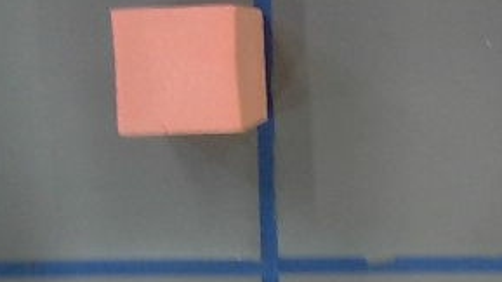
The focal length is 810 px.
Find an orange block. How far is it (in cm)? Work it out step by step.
Position in the image: (188, 63)
Edge pixels: (116, 72), (262, 68)
Span in pixels = sqrt((262 - 116)^2 + (72 - 68)^2) = 146 px
Real span ≈ 7.2 cm
Distance from the camera = focal length * real span / span in pixels = 810 * 7.2 / 146 = 39.9 cm
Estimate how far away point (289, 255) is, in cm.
44.8
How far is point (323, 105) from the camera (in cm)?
43.5
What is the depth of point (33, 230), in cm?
45.5
